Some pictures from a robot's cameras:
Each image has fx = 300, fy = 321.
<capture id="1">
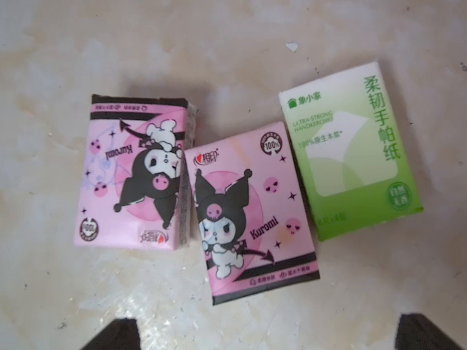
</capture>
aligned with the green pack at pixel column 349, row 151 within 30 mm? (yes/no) no
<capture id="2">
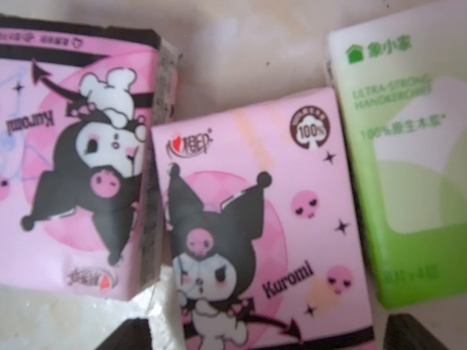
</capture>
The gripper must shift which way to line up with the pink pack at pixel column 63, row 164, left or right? left
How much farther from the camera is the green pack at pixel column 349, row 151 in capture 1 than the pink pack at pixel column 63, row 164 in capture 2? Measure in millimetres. 66 mm
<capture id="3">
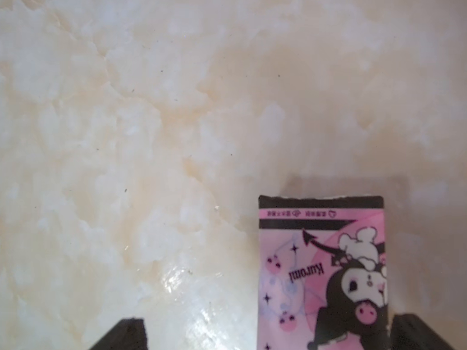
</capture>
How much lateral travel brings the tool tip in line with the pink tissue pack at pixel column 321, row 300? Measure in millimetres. 22 mm to the right
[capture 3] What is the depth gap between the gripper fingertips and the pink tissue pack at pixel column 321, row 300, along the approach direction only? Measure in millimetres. 22 mm
